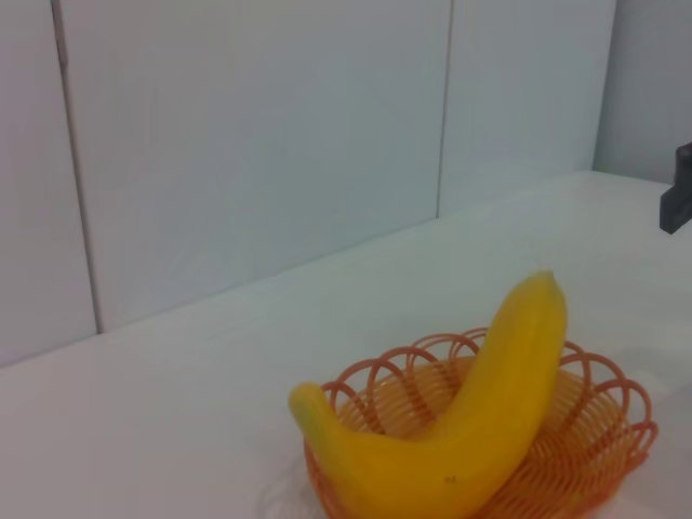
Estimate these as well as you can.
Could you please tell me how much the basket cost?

Sorry, the photo can't tell me that.

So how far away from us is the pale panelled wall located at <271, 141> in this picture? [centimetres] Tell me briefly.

Roughly 50.9 cm.

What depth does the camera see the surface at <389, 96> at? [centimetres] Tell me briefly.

Close to 58.9 cm.

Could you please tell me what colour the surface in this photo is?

It's a white surface.

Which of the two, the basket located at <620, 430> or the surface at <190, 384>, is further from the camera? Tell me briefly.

The surface at <190, 384>, by depth.

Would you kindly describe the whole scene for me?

A large yellow banana, possibly a toy, rests in an orange-brown woven basket with a looped rim. The basket sits on a plain white surface with pale panels behind it. Part of a dark object, perhaps the gripper, shows at the right edge.

